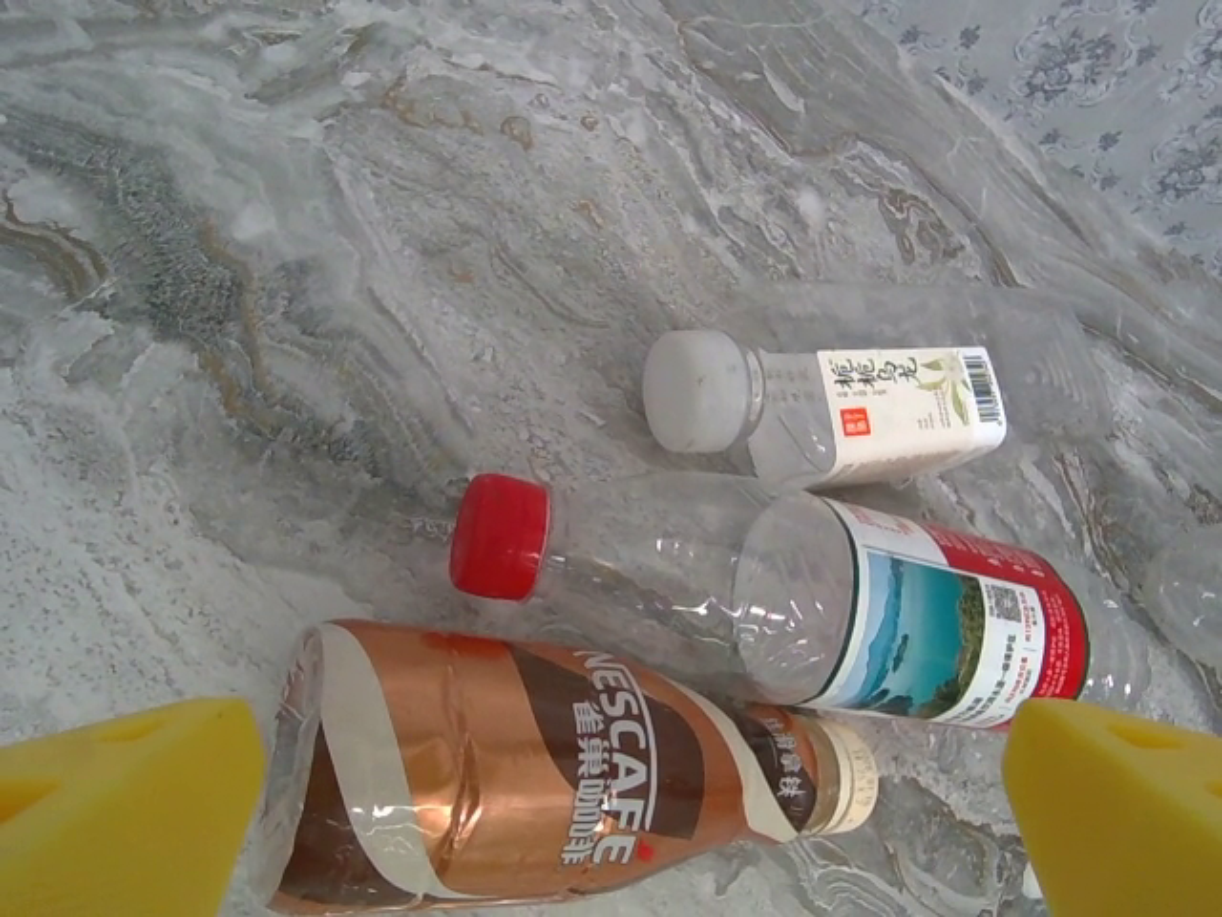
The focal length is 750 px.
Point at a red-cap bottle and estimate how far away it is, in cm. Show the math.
Position in the image: (499, 543)
Endpoints: (488, 596), (511, 478)
Apparent span = sqrt((511 - 488)^2 + (596 - 478)^2) = 120 px
True span: about 3.0 cm
Distance = focal length * true span / apparent span = 750 * 3.0 / 120 = 18.8 cm
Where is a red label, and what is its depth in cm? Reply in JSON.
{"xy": [978, 554], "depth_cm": 23.1}
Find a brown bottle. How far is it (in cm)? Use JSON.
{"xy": [472, 772], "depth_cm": 14.6}
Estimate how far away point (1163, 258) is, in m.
0.474
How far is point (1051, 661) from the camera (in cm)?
22.3
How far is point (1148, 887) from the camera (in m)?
0.069
